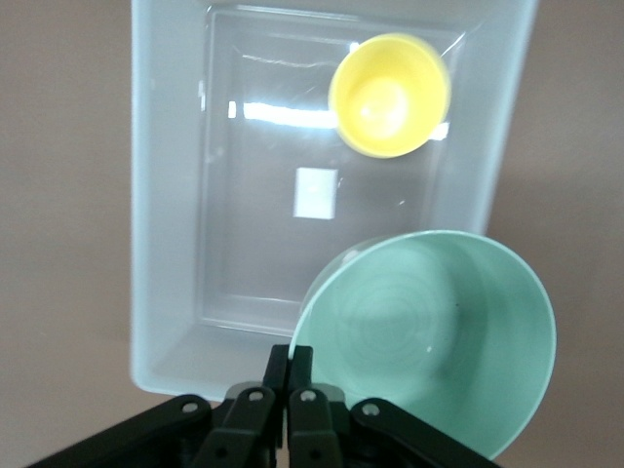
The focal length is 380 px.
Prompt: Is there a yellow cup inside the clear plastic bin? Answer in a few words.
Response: Yes, there is.

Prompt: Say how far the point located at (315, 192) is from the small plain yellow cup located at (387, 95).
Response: 10.5 centimeters

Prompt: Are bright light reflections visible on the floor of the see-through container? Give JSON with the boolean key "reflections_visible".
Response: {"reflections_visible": true}

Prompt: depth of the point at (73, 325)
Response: 40.1 centimeters

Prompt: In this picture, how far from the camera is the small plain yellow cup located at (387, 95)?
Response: 32.3 centimeters

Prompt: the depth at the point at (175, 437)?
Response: 10.2 centimeters

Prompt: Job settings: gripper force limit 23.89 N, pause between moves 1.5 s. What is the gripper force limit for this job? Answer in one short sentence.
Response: The gripper force limit is 23.89 N.

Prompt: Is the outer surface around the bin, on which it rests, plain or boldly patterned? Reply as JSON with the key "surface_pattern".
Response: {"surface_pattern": "plain"}

